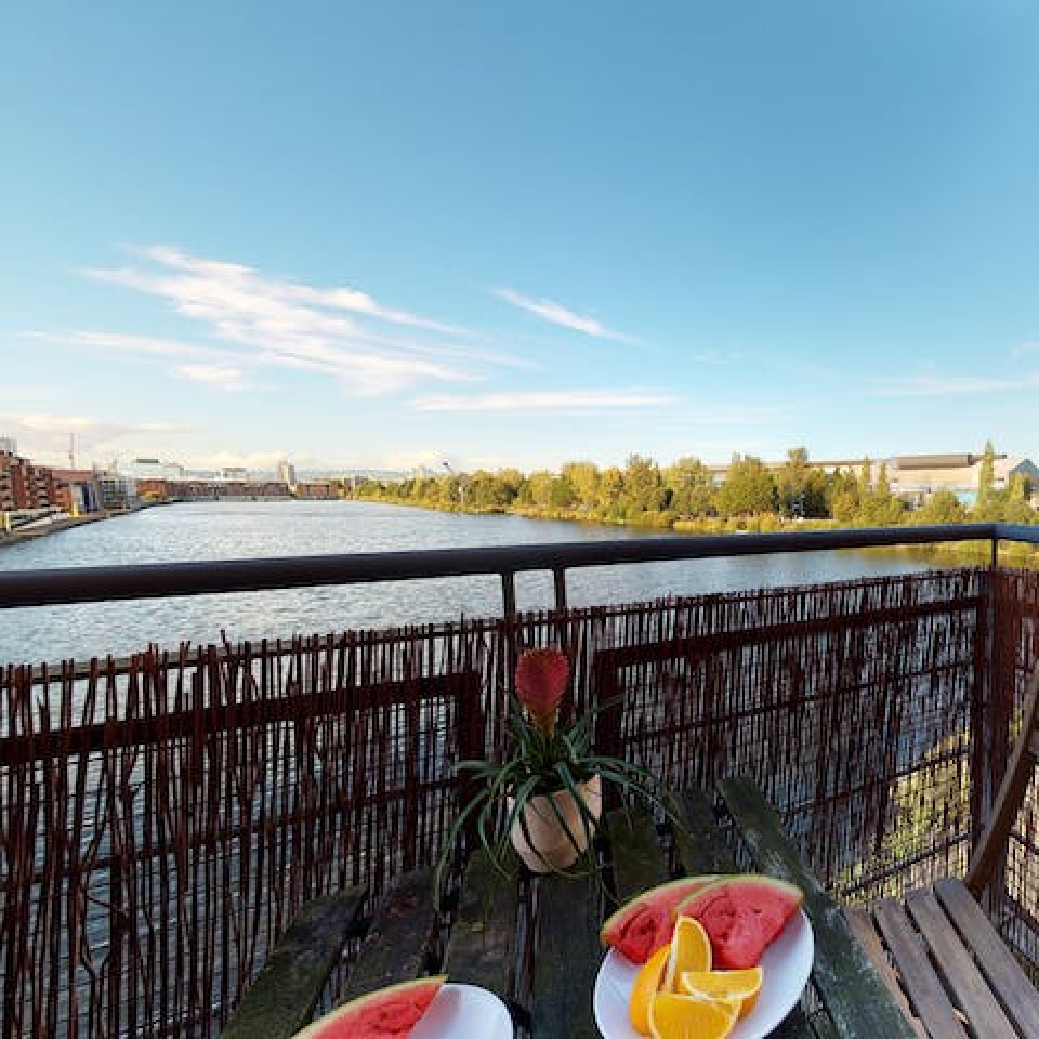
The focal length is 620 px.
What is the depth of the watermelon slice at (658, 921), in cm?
77.4
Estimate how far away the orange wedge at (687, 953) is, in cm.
69.2
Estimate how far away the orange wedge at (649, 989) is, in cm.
65.5
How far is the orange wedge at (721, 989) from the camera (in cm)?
64.9
